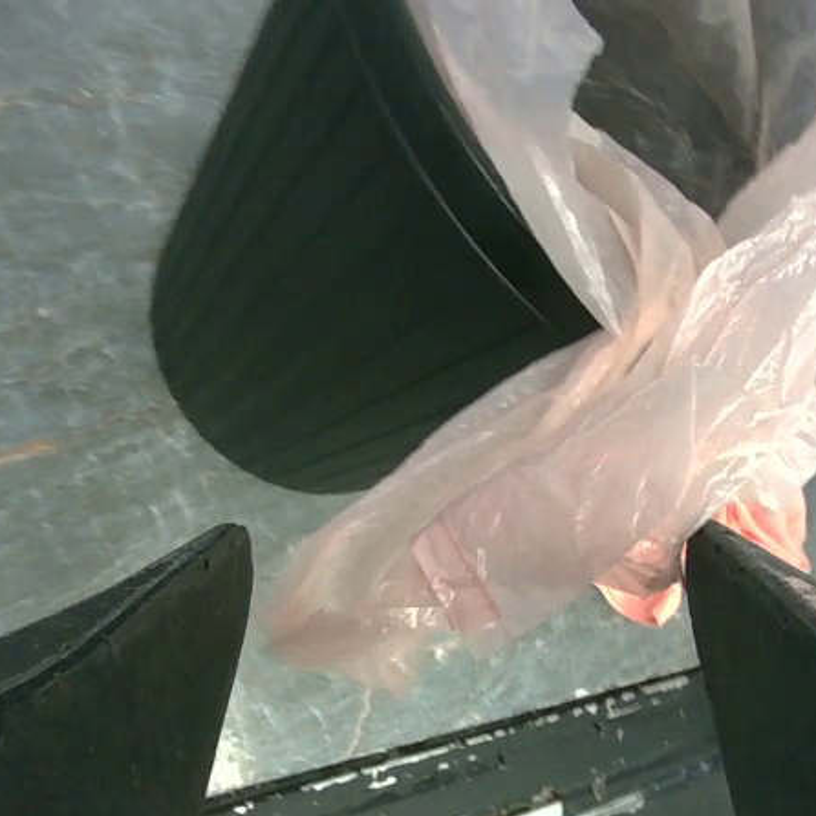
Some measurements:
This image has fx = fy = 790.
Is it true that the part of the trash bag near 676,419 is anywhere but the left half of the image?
yes
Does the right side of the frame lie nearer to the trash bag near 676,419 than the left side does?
yes
